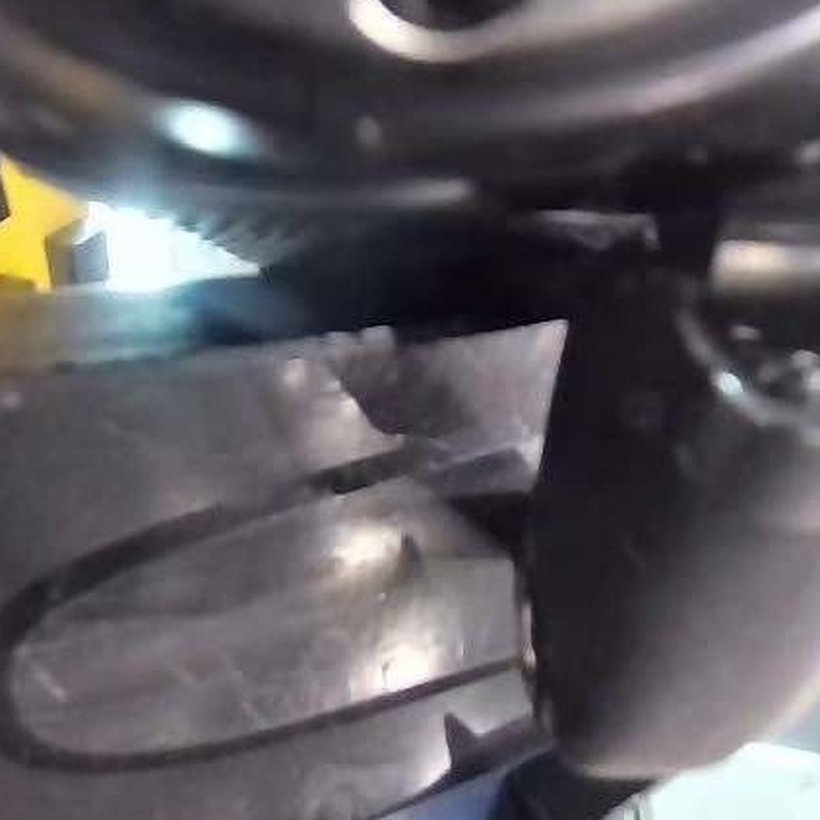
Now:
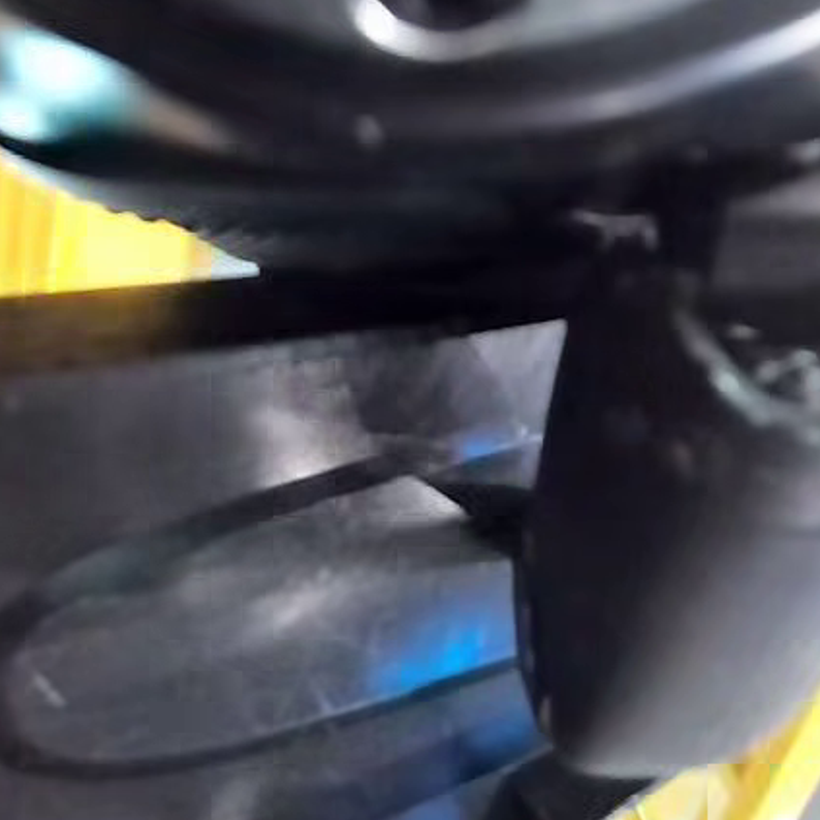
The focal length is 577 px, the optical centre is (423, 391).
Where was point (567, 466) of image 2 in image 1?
on the gripper
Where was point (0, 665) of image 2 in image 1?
on the gripper
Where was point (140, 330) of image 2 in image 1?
on the gripper
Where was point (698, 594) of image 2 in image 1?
on the gripper
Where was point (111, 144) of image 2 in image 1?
on the gripper
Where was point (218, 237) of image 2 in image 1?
on the gripper
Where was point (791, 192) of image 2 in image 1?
moved
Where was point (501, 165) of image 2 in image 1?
on the gripper
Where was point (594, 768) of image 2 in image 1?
on the gripper
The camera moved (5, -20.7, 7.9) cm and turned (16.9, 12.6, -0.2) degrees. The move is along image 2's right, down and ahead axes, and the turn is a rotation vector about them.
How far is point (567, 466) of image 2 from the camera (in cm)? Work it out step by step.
In image 1: it moves with the camera, so can't triangulate
Depth ≈ 6.2 cm
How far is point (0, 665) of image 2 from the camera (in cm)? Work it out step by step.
In image 1: it moves with the camera, so can't triangulate
Depth ≈ 6.5 cm
